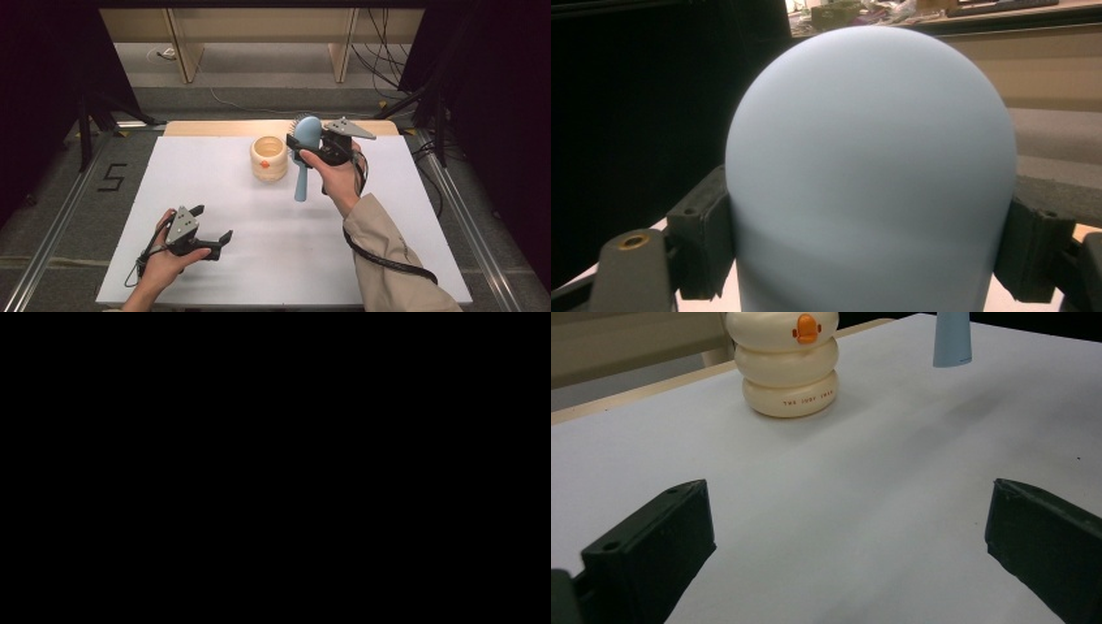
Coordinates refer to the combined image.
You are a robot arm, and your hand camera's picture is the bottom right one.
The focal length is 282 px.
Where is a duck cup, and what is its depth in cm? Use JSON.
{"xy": [789, 366], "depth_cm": 25.0}
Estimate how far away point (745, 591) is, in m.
0.152
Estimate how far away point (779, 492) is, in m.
0.209
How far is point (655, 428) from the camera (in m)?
0.282
